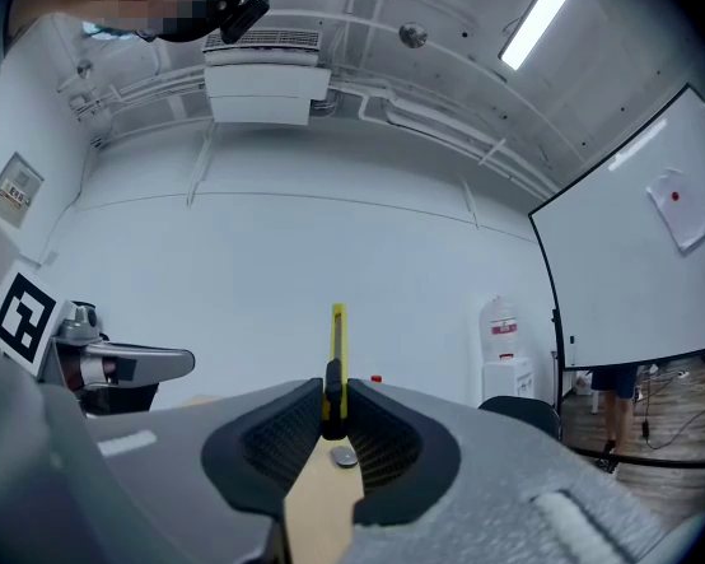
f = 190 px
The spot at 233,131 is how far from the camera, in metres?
From the lens, the spot at 233,131 is about 1.328 m away.
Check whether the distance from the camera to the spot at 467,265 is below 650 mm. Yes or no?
no
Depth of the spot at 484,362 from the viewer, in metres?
The camera is separated from the spot at 484,362 by 1.255 m.
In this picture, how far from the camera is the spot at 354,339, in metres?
The spot at 354,339 is at a depth of 1.092 m.
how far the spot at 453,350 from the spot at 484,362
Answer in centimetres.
Measured in 3D, the distance from the spot at 453,350 to the spot at 484,362 is 32.0 cm.
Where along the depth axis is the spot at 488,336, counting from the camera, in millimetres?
From the viewpoint of this photo, the spot at 488,336 is 1256 mm away.
